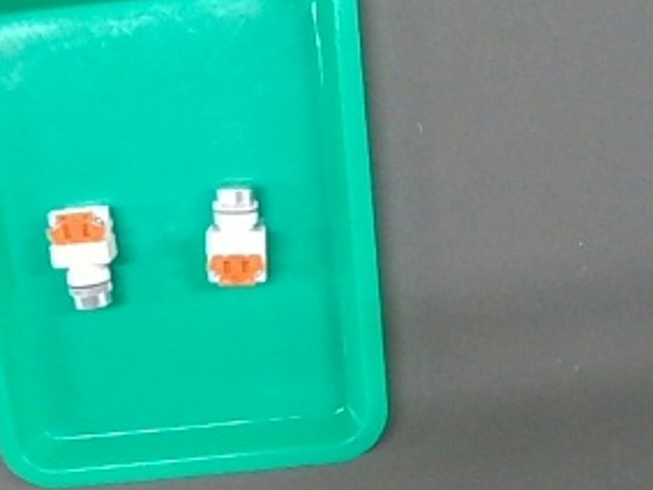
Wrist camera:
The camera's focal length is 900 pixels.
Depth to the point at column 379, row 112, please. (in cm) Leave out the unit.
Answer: 58.3
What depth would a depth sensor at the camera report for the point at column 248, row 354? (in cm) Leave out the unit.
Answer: 60.7
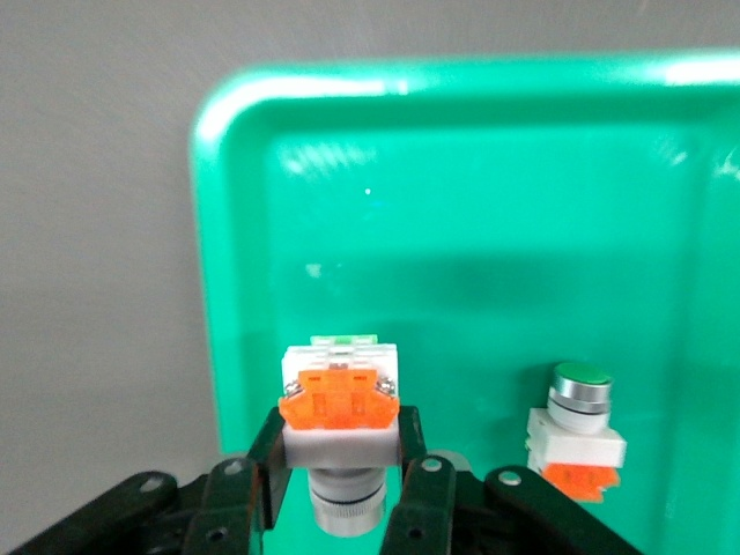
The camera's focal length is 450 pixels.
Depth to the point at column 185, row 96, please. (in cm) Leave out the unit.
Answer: 21.4
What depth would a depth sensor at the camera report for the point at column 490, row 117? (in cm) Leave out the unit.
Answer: 20.5
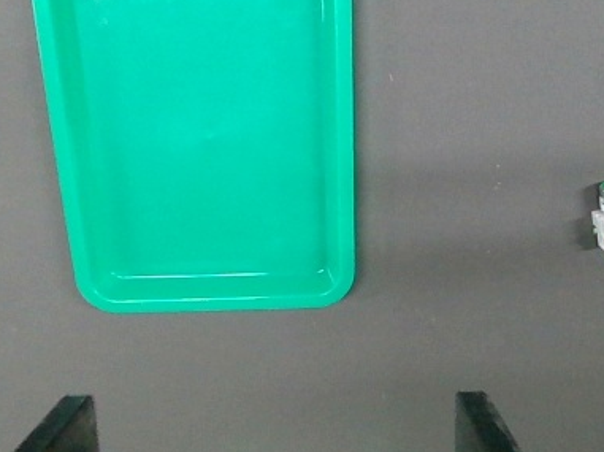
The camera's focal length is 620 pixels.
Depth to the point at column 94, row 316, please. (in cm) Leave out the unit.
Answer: 63.1
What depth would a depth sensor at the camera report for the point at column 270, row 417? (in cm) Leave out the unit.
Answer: 66.9
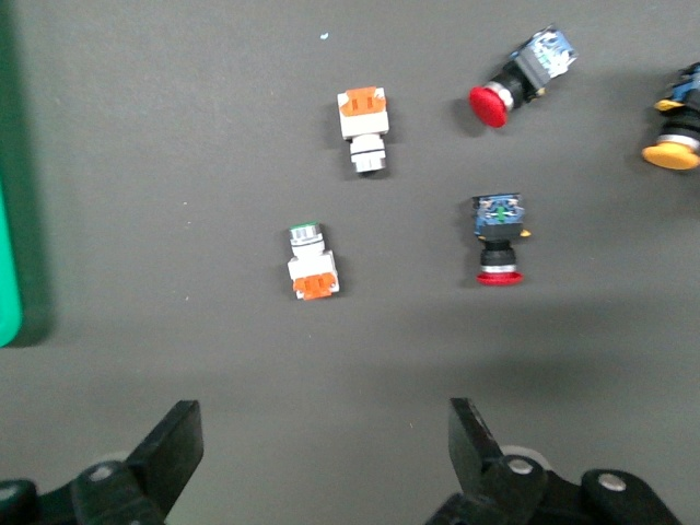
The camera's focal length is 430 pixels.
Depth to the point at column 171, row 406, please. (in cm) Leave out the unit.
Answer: 41.2
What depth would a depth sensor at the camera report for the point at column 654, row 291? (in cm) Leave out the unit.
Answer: 38.8
